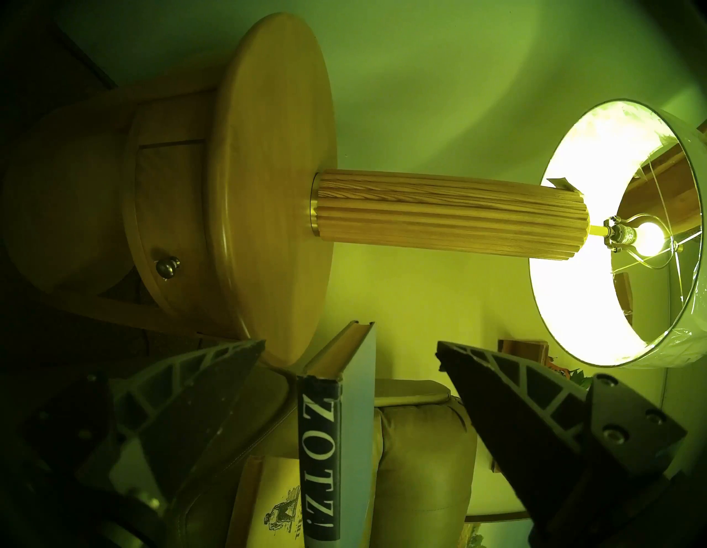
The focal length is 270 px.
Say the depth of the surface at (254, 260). roughly 0.238 m
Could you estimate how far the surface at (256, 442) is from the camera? roughly 0.335 m
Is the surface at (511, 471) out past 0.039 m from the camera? yep
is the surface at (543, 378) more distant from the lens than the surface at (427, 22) nope
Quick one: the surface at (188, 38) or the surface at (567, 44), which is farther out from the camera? the surface at (188, 38)
